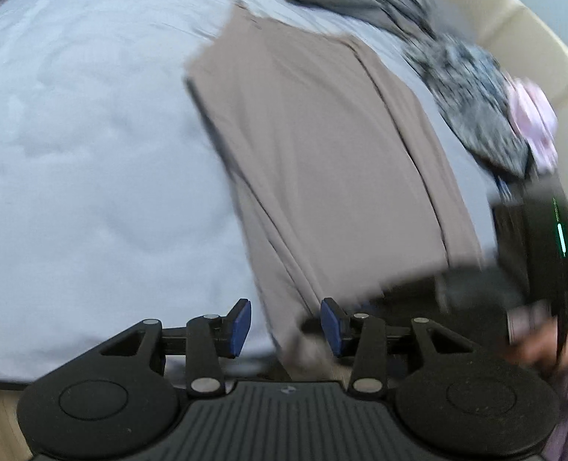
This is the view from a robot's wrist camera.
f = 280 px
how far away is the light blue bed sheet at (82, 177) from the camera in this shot 20.5 centimeters
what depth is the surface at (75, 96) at 22.7 centimeters
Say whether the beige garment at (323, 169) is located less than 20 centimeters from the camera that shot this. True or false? false
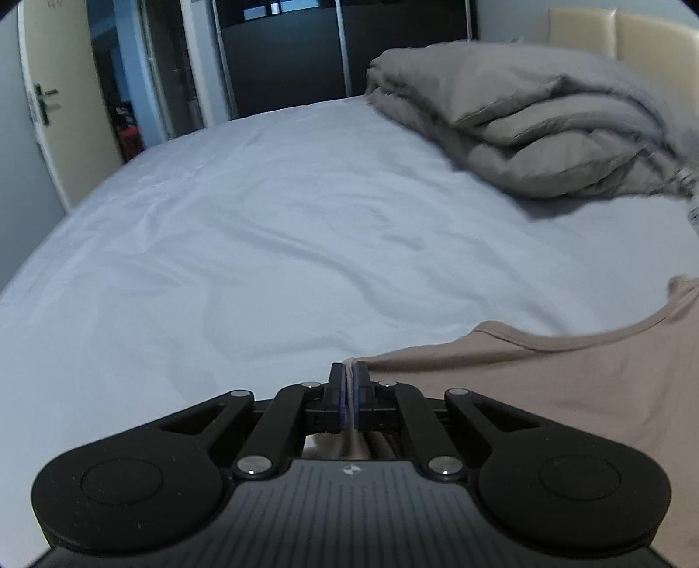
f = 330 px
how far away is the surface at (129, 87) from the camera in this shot 220.3 centimeters
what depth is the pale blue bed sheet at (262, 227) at 33.7 centimeters
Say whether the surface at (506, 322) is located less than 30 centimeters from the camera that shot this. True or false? true
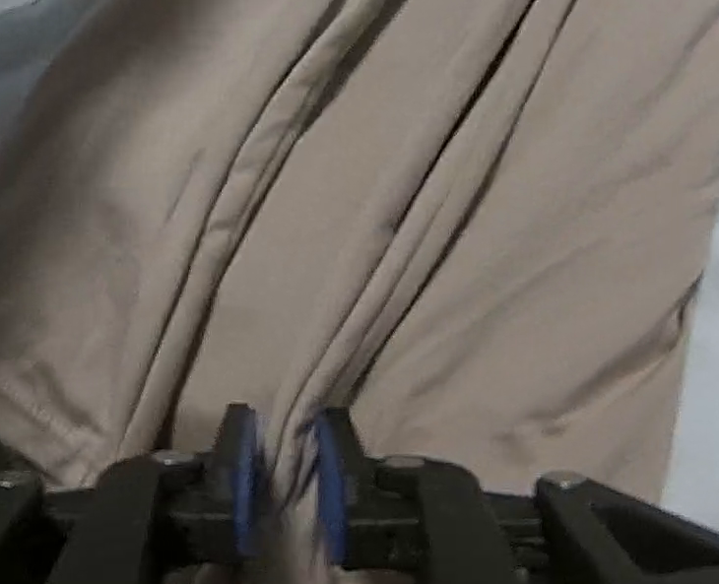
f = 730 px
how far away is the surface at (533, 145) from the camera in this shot 18.8 centimeters
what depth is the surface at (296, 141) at 20.0 centimeters
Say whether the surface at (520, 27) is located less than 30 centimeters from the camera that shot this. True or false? true
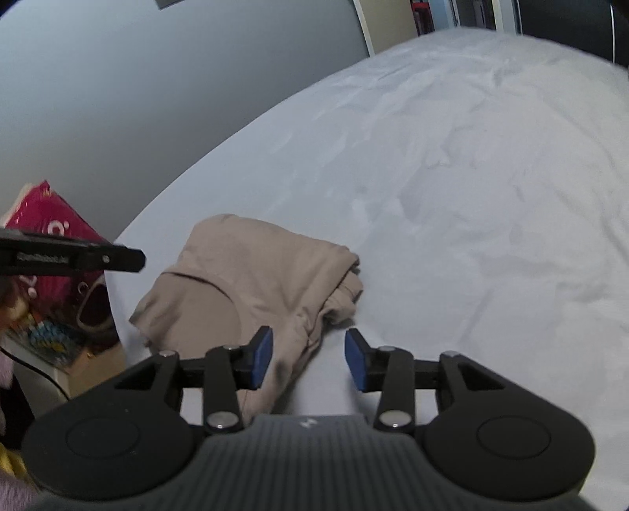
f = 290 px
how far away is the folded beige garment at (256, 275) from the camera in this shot 25.1 centimeters
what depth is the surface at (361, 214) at 30.9 centimeters
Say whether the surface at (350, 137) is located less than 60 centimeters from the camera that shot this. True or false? true
